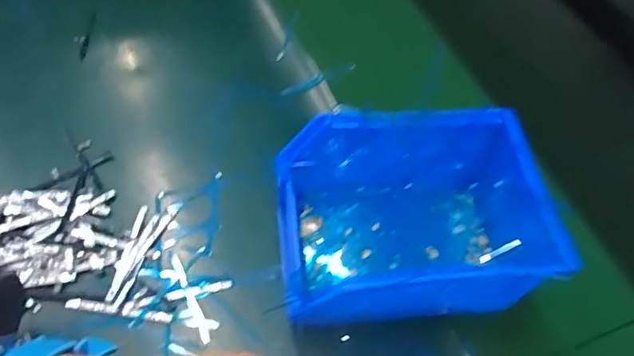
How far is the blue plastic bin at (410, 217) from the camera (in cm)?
30.1
